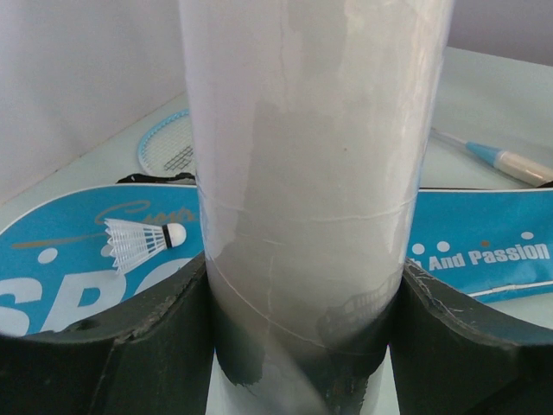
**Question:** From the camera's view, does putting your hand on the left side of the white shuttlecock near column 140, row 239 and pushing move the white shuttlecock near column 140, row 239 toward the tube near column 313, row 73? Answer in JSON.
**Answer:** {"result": "yes"}

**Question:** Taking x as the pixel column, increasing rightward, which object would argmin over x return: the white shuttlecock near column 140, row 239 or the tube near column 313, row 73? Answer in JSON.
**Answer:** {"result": "the white shuttlecock"}

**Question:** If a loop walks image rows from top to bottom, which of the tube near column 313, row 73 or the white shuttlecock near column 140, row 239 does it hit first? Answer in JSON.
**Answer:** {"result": "the tube"}

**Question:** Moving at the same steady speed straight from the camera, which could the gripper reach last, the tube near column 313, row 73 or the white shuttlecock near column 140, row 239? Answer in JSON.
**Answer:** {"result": "the white shuttlecock"}

